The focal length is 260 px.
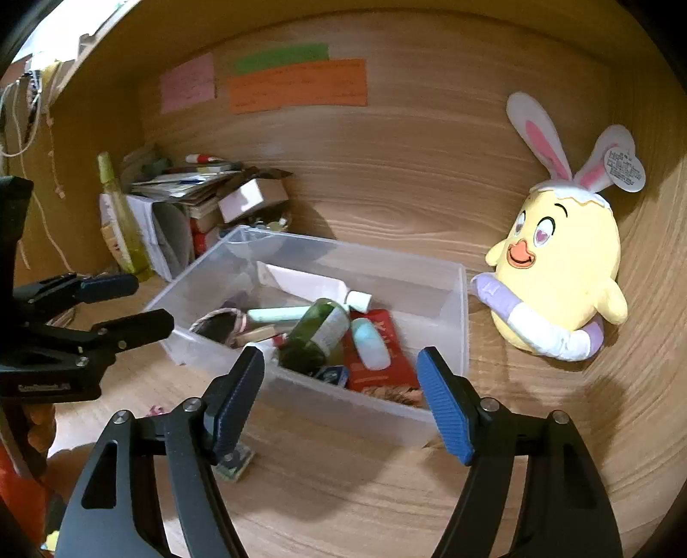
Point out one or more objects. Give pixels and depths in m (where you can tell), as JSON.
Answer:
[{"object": "yellow bunny-eared plush", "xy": [563, 275], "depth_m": 0.162}, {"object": "green bottle", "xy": [320, 333], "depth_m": 0.219}, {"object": "red packet", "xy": [401, 365], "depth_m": 0.209}, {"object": "clear plastic bin", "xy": [455, 339]}, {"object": "white tube", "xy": [309, 286], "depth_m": 0.300}]

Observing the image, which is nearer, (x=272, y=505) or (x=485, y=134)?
(x=272, y=505)

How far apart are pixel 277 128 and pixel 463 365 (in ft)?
1.176

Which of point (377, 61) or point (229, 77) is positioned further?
point (229, 77)

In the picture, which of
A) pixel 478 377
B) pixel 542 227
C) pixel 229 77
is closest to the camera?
pixel 542 227

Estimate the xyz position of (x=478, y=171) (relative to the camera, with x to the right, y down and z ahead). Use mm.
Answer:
(169, -138, 268)

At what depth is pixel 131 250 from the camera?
0.319 m

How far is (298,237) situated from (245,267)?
8.6 centimetres

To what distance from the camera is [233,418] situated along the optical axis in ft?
0.245

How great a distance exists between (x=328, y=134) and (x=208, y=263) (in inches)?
8.58

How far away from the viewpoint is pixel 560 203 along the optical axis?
16.6 centimetres

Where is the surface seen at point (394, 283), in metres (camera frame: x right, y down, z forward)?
(0.059, -0.002, 0.274)

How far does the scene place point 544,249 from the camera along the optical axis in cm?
17.7

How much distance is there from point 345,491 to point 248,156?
42.9cm

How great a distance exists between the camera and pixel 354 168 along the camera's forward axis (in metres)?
0.323

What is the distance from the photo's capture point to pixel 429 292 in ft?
0.873

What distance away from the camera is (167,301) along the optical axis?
20.9cm

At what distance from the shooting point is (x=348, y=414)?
0.524ft
